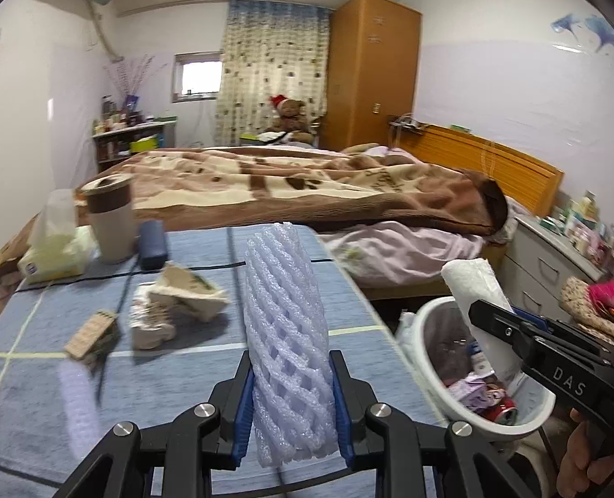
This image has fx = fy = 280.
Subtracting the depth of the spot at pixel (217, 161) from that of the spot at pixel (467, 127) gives 25.7 cm.
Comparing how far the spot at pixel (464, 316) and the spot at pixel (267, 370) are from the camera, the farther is the spot at pixel (464, 316).
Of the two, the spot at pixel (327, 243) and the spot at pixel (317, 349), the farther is the spot at pixel (327, 243).
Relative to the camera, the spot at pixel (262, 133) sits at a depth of 243.8 cm.
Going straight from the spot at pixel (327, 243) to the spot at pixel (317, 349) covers 55.3 cm.
